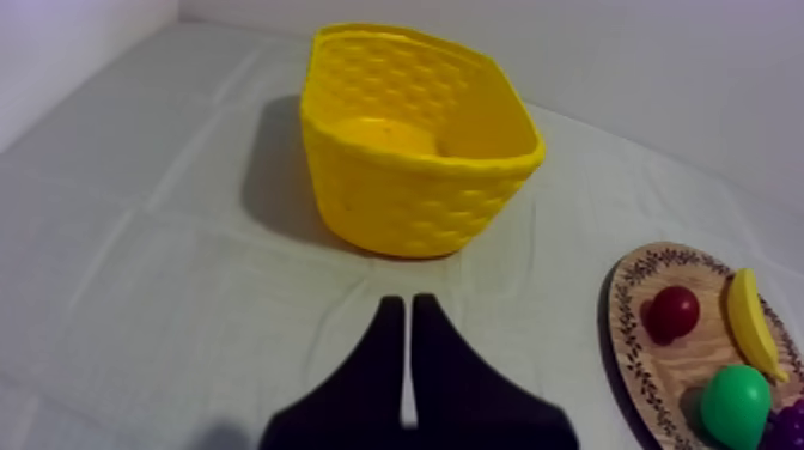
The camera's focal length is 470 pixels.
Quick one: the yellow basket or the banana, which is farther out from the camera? The banana
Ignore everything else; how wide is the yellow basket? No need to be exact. 17 centimetres
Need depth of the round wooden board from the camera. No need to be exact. 36 centimetres
